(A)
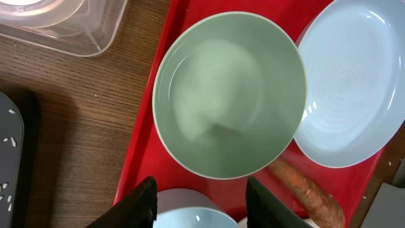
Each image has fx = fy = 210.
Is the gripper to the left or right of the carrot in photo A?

Left

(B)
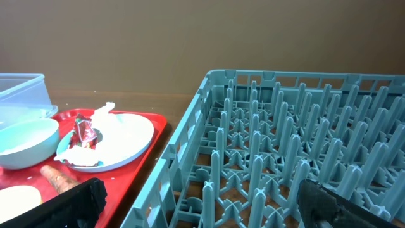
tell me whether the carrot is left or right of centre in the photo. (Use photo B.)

Left

